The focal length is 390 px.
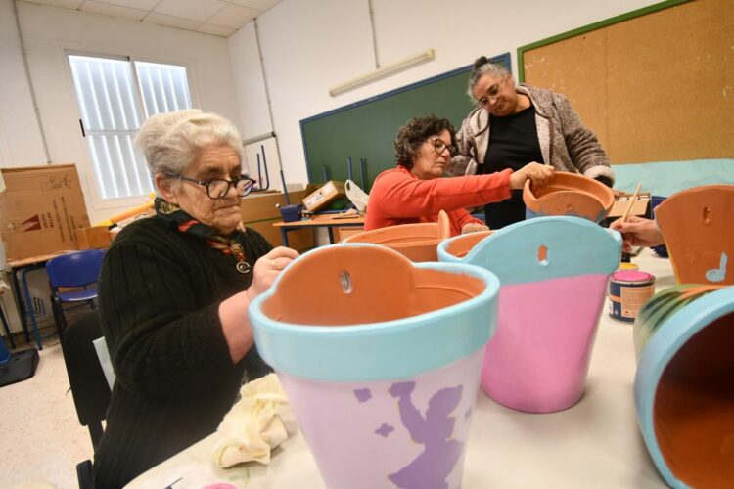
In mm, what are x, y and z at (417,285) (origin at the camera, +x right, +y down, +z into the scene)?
(53, 43, 404)

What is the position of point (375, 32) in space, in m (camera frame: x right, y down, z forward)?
(0.08, -2.06, 3.76)

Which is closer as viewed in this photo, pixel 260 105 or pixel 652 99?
pixel 652 99

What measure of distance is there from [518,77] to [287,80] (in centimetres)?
291

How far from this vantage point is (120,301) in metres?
0.72

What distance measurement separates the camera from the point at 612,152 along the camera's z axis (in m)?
2.63

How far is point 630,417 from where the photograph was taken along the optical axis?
0.47 m

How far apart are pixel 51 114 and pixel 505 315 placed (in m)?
5.05

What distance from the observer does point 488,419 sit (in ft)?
1.63

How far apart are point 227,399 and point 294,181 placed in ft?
14.5

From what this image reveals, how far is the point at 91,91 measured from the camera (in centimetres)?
429

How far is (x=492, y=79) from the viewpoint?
5.63ft

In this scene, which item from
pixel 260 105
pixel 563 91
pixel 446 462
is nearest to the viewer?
pixel 446 462

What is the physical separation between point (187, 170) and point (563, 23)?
282cm

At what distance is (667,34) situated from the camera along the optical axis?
2.30 metres

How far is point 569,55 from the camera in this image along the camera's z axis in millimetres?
2660

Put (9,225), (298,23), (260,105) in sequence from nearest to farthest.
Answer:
(9,225), (298,23), (260,105)

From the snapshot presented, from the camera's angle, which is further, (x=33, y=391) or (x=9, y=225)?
(x=9, y=225)

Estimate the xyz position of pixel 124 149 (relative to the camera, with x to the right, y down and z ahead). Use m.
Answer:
(-2.85, -1.12, 4.54)

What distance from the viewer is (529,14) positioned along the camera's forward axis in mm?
2787

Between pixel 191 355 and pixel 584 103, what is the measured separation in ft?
9.68

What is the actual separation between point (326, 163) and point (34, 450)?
11.3 feet

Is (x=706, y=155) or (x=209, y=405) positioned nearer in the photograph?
(x=209, y=405)
